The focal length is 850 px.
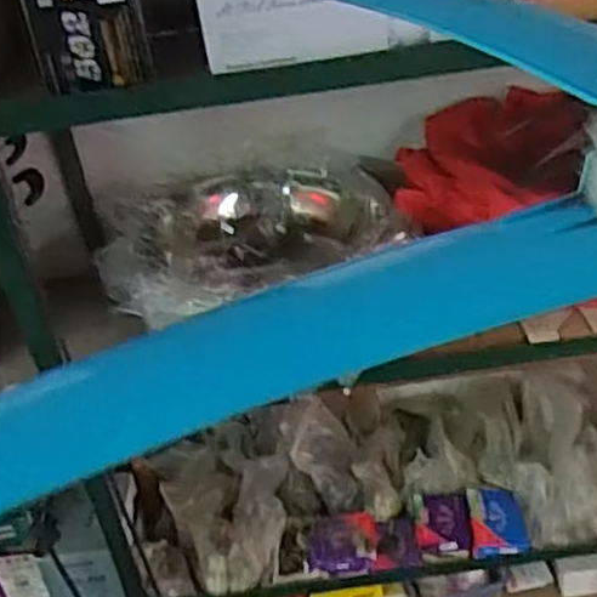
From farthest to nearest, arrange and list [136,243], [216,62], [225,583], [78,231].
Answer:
[78,231] > [225,583] > [136,243] > [216,62]

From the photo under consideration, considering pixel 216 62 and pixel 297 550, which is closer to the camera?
pixel 216 62

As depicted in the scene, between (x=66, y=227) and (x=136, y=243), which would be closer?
(x=136, y=243)

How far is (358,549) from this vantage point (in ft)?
4.298

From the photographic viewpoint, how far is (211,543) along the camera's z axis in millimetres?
1336

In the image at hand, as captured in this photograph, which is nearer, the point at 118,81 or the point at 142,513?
the point at 118,81

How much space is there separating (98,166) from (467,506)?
0.813 m

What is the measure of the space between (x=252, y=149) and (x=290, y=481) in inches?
21.14

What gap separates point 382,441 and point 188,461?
1.077 feet

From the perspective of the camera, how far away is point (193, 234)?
125.8cm

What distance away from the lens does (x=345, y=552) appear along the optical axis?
4.276 ft

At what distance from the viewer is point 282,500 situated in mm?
1393

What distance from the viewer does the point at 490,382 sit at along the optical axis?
1445 millimetres

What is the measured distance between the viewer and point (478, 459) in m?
1.426

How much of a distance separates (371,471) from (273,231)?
1.416ft

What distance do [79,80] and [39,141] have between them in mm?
393

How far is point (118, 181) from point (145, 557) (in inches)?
23.94

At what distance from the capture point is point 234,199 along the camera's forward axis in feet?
4.157

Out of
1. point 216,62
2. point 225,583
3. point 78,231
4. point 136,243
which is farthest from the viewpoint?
point 78,231

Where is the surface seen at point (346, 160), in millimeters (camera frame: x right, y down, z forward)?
(76, -215, 1347)

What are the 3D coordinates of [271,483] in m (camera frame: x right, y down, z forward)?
(-0.045, 0.309, 1.401)

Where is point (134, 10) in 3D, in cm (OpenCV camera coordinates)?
(-18.3, -32.0, 97.2)

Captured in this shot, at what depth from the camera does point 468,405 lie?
4.744 feet
